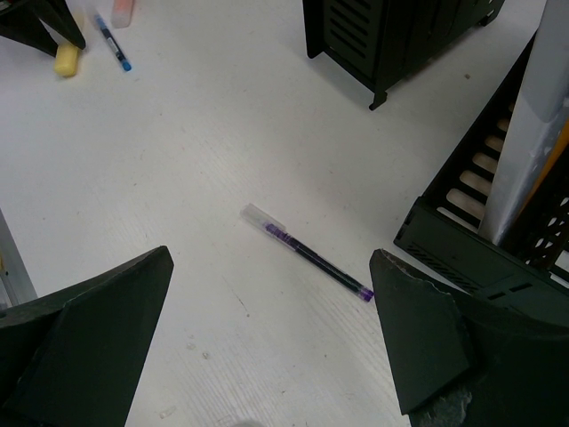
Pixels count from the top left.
Prompt: The purple pen at pixel x=252, y=213: how far in front of the fingers, along the direction the hand points (m)? Leave out the unit.
Response: 0.135

Prompt: The blue pen at pixel x=111, y=42: how far in front of the fingers, along the direction the hand points (m)? Leave out the unit.
Response: 0.372

Prompt: Side offset from my fingertips to the purple pen at pixel x=252, y=213 (m)? Leave out the unit. Count right as positive.
Response: -0.026

